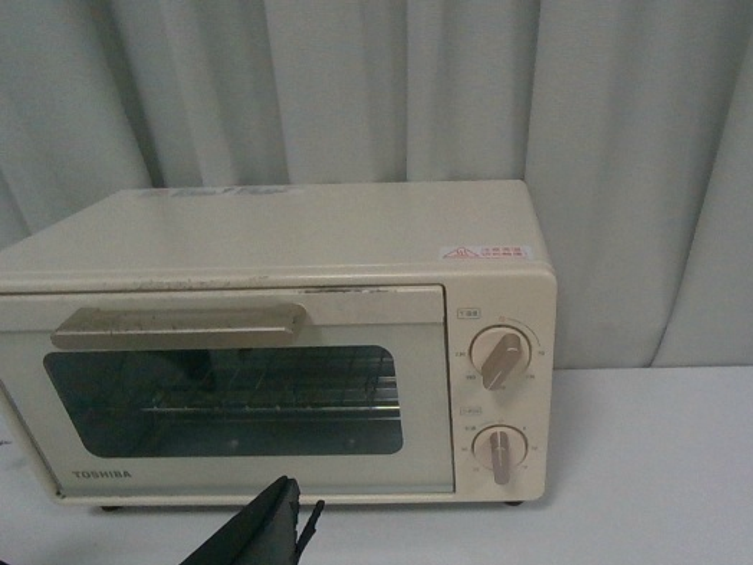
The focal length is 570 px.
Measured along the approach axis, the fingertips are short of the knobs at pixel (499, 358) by 21.3 cm.
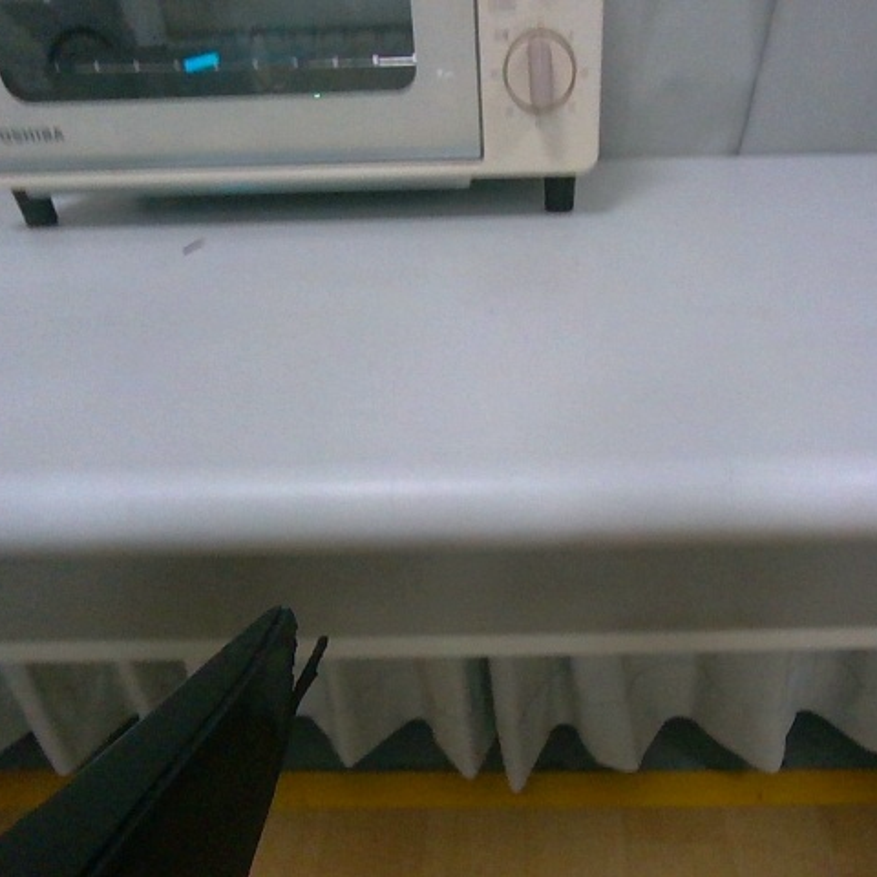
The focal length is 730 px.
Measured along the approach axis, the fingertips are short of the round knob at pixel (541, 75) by 40.4 cm.
